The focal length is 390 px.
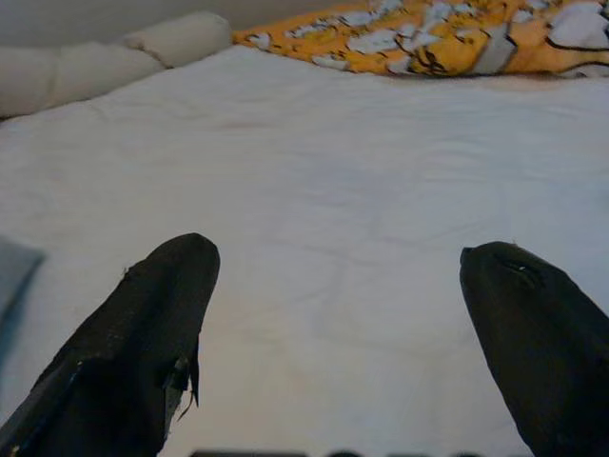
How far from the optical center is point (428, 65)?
0.671m

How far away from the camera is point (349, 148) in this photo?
21.49 inches

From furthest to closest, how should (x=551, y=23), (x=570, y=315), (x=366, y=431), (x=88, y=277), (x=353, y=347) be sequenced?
1. (x=551, y=23)
2. (x=88, y=277)
3. (x=353, y=347)
4. (x=366, y=431)
5. (x=570, y=315)

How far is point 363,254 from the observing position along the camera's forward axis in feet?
1.235

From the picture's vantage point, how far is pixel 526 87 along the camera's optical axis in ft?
1.969

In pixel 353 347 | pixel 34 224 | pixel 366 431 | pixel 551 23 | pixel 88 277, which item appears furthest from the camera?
pixel 551 23

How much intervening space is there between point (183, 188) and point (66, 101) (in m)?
0.656

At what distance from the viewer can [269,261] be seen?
0.388 metres

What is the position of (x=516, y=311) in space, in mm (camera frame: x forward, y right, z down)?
(77, 41, 16)

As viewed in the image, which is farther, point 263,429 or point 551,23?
point 551,23

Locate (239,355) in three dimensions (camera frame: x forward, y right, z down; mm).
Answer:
(306, -56, 99)

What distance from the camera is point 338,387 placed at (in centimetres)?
27.7

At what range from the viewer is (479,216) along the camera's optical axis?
1.297 feet

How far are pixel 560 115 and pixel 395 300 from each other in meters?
0.389

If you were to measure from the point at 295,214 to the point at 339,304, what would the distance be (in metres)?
0.143

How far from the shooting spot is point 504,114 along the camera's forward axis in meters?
0.547

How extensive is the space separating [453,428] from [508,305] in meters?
0.211

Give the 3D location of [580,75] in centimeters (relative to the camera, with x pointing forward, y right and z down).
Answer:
(58.8, 40.8, -23.4)

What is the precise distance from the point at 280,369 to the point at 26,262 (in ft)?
1.052

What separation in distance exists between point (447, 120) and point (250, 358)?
0.441m

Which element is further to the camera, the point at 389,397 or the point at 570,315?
the point at 389,397

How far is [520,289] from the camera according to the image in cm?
7.7

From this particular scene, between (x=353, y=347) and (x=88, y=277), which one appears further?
(x=88, y=277)
